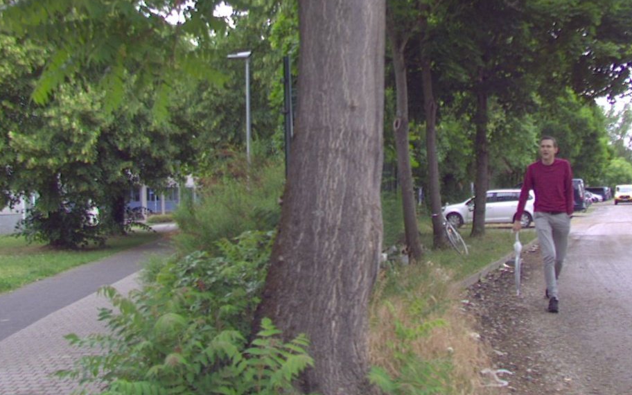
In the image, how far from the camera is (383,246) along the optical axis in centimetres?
345

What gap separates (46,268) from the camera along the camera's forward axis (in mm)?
13711

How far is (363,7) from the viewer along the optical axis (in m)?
3.45

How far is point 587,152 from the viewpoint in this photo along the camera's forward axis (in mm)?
75211

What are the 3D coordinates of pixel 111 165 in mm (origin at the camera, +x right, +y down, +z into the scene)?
(-5393, -832, 18083)

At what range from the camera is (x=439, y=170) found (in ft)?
102

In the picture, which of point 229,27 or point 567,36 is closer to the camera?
point 229,27

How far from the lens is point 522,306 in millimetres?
8190

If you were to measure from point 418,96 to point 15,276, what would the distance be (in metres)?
8.93

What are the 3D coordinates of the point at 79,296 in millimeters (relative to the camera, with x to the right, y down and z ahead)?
(-3282, 1333, 9485)

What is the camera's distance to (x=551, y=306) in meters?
8.15

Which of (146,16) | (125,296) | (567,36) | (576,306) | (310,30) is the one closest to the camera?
(310,30)

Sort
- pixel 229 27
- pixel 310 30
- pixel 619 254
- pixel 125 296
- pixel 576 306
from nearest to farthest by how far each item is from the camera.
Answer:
pixel 310 30
pixel 229 27
pixel 576 306
pixel 125 296
pixel 619 254

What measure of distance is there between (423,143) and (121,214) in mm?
12287

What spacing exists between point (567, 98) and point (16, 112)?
15.3 m

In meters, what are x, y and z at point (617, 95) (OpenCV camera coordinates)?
(8.21, -2.70, 19.13)

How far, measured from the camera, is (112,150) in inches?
724

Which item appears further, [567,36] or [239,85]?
[239,85]

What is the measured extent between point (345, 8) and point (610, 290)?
24.5 ft

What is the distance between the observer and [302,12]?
11.9 ft

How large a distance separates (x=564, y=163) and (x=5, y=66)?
13615 millimetres

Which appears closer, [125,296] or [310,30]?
[310,30]

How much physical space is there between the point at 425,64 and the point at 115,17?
10.2 m
